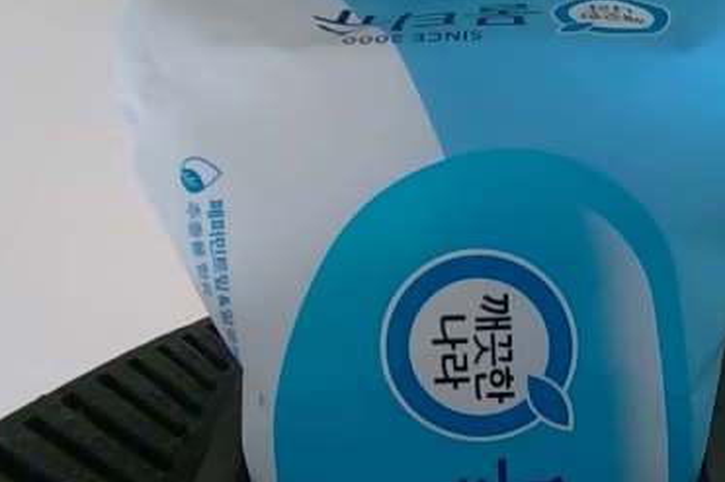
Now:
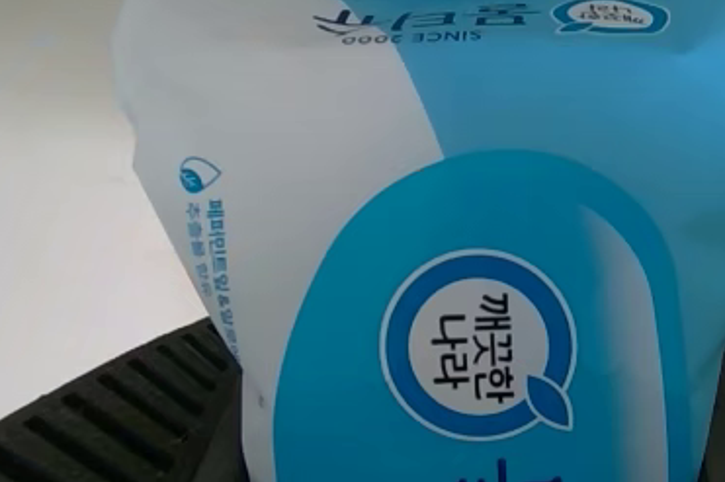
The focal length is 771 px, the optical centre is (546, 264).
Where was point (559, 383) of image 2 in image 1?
moved
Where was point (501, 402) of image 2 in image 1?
moved
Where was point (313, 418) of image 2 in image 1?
moved
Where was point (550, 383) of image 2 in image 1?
moved
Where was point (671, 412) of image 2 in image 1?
moved
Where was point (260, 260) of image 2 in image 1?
moved
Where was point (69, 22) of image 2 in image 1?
out of view
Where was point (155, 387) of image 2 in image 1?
on the gripper
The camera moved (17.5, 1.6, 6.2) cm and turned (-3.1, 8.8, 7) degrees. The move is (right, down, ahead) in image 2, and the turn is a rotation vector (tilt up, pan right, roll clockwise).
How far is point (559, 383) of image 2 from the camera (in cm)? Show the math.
In image 1: it moved, so can't triangulate
Estimated depth ≈ 7.8 cm
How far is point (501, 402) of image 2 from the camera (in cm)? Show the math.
In image 1: it moved, so can't triangulate
Estimated depth ≈ 7.7 cm
